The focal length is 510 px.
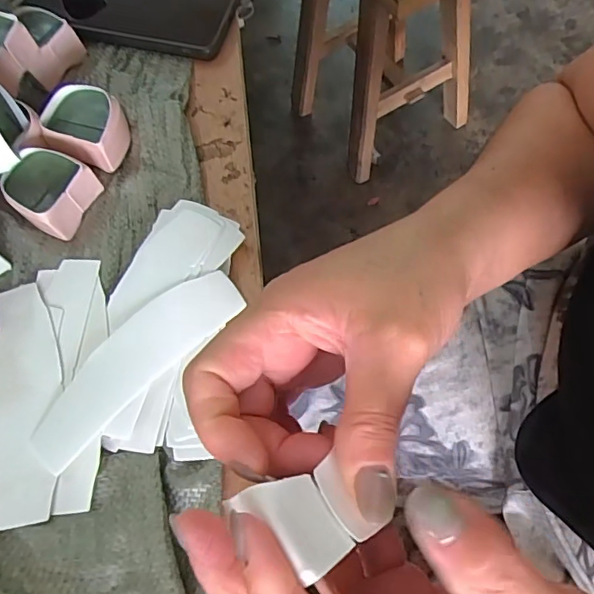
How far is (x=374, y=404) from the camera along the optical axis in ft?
0.57

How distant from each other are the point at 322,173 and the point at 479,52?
0.49 meters

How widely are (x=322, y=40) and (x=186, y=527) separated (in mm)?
1121

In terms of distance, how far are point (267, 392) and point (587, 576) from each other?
0.26 meters

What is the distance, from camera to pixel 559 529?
327 mm

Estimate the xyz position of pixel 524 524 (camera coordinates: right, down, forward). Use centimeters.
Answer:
(16.7, 16.7, 37.8)

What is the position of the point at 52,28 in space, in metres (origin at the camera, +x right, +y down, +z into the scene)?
(-0.177, -0.194, 0.372)

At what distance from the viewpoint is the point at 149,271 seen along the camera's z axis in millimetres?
294

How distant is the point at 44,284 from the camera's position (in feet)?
1.04

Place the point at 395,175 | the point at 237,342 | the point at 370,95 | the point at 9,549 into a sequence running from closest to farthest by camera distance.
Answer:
1. the point at 237,342
2. the point at 9,549
3. the point at 370,95
4. the point at 395,175

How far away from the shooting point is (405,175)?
1.16 metres

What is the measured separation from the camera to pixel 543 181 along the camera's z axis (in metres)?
0.28

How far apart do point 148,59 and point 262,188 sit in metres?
0.72

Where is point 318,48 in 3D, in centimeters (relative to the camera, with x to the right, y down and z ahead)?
(4.7, -53.5, 110.9)

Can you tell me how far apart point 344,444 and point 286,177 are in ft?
3.32

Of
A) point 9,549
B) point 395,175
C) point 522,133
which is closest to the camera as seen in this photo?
point 9,549

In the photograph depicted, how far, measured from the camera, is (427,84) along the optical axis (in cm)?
102.8

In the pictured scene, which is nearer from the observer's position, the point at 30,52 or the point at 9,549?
the point at 9,549

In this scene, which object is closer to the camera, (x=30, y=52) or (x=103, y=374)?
(x=103, y=374)

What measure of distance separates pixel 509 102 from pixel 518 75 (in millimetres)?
80

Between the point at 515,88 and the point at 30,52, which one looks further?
the point at 515,88

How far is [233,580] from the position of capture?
0.537 ft

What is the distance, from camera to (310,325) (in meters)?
0.18
